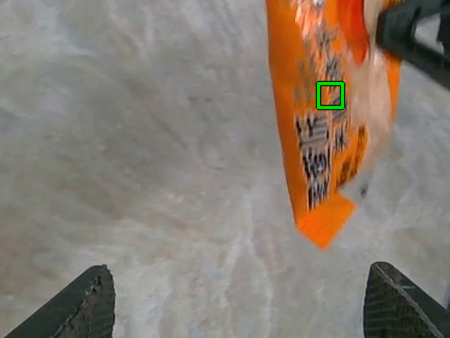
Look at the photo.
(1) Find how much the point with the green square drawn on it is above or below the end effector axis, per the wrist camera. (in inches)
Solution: 0.4 inches up in the tool frame.
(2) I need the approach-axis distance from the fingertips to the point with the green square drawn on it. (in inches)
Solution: 2.8 inches forward.
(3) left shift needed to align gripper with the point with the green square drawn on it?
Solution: no
